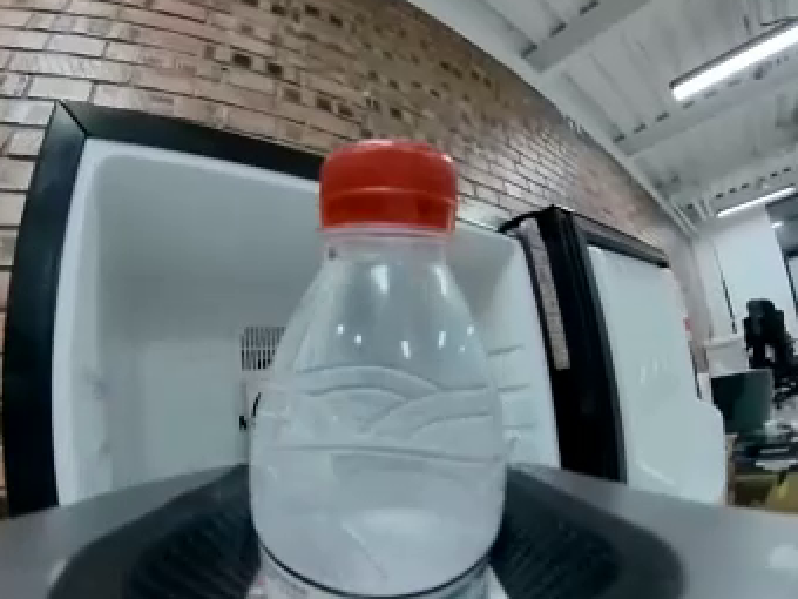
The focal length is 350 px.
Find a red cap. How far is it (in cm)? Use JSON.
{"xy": [402, 184], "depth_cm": 6.5}
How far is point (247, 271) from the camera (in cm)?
30.8
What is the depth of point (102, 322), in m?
0.19
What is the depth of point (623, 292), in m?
0.39
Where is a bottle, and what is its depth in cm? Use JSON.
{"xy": [376, 468], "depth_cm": 5.9}
